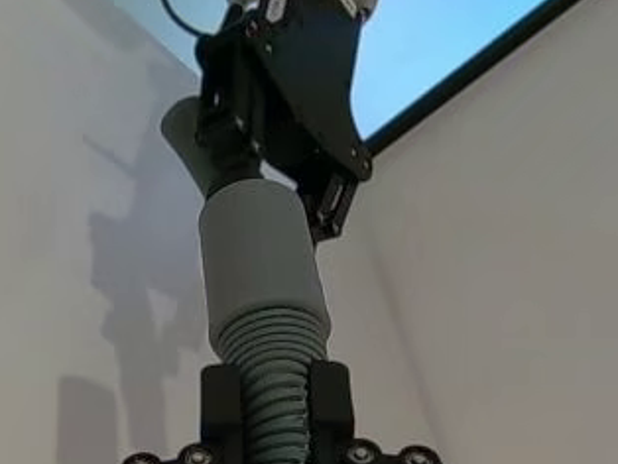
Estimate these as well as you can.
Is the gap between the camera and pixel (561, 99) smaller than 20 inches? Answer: no
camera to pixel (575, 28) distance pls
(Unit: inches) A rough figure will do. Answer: Depth: 36 inches.
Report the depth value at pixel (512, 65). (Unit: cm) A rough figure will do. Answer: Looks like 95 centimetres.
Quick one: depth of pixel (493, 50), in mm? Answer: Its depth is about 954 millimetres.
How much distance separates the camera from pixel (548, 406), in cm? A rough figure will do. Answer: The camera is 75 centimetres from pixel (548, 406).
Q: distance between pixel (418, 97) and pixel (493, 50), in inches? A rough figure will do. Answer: Around 4 inches.
